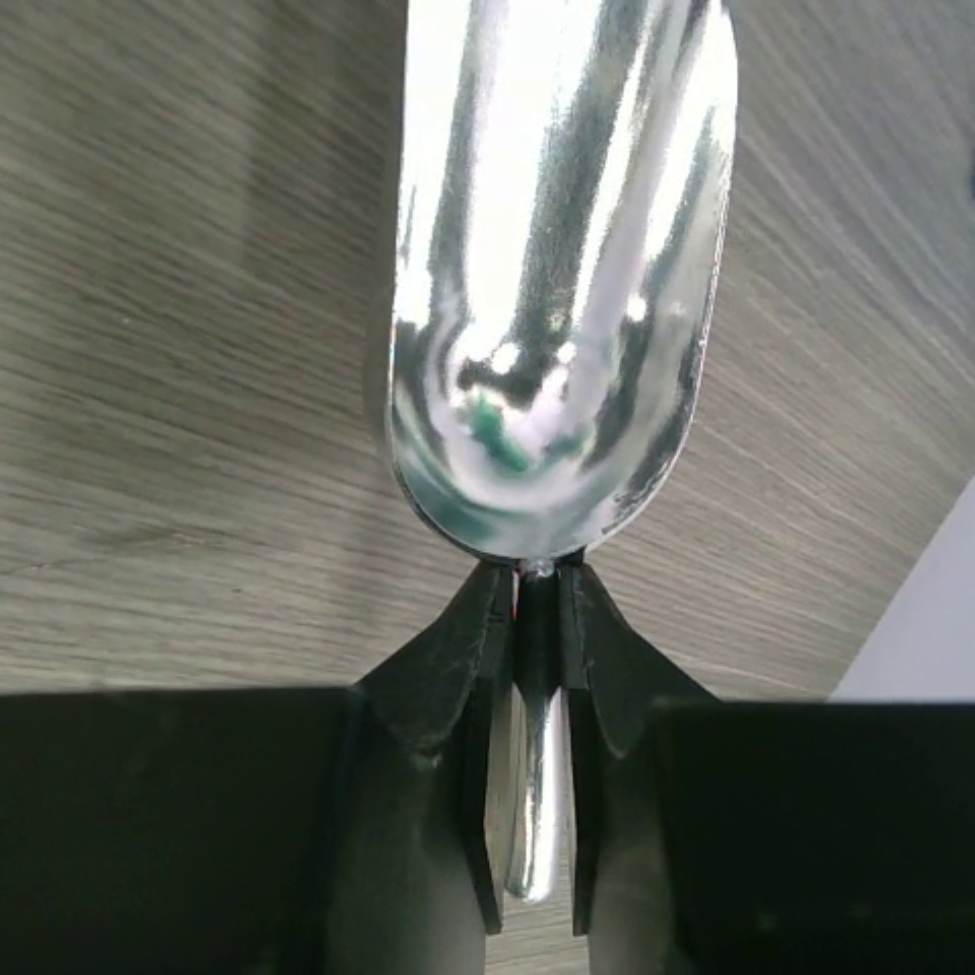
Operator: Determine how far the end effector tips are from the metal scoop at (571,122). Report lengths in inches.
Robot: The gap is 3.1 inches.
